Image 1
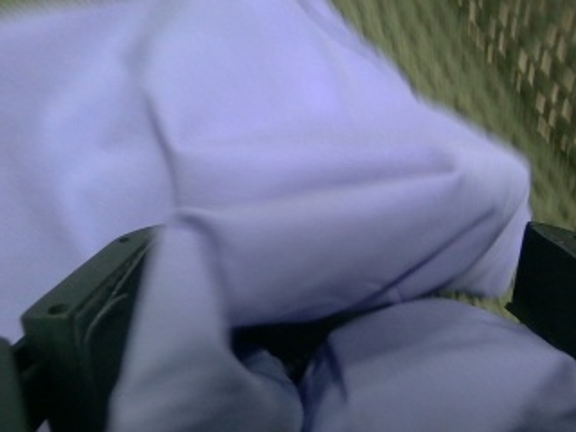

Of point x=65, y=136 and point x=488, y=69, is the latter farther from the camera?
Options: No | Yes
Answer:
Yes
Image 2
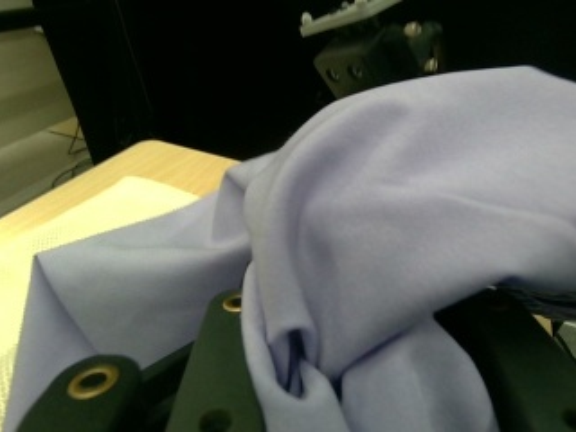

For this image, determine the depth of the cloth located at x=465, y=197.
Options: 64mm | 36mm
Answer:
64mm
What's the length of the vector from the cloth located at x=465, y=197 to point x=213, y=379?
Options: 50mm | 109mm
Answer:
50mm
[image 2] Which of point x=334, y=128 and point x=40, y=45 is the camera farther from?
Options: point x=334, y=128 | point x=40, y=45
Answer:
point x=40, y=45
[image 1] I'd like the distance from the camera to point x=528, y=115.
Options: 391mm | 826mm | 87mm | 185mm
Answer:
185mm
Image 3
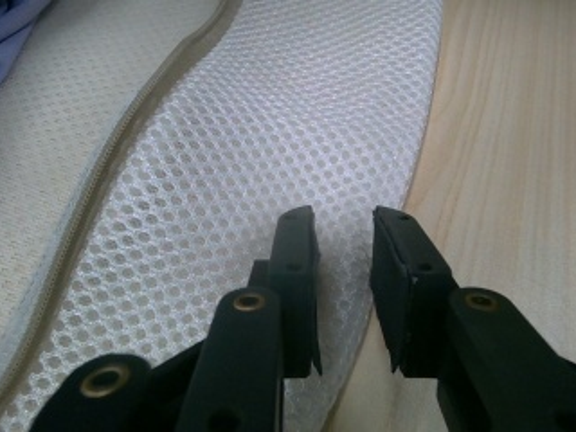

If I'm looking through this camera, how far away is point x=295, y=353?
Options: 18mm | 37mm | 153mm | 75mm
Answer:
75mm
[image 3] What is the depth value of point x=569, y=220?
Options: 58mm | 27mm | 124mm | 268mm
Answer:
124mm
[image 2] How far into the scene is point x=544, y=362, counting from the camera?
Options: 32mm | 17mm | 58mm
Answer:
58mm
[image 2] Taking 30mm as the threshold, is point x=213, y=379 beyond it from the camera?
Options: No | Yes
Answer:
Yes
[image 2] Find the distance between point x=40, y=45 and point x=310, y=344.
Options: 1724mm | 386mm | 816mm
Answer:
1724mm
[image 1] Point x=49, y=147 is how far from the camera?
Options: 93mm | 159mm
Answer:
159mm
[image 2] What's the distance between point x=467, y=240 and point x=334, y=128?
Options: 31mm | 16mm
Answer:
31mm
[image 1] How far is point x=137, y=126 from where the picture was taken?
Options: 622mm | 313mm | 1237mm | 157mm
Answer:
157mm
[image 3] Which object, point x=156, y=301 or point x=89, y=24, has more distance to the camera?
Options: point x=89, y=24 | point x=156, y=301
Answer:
point x=89, y=24
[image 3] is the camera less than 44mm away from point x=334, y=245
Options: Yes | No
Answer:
No
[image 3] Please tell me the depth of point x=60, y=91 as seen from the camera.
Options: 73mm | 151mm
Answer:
151mm
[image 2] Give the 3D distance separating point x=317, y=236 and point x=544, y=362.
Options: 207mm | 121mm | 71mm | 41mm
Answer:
41mm
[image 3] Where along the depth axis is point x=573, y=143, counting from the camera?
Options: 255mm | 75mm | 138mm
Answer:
138mm
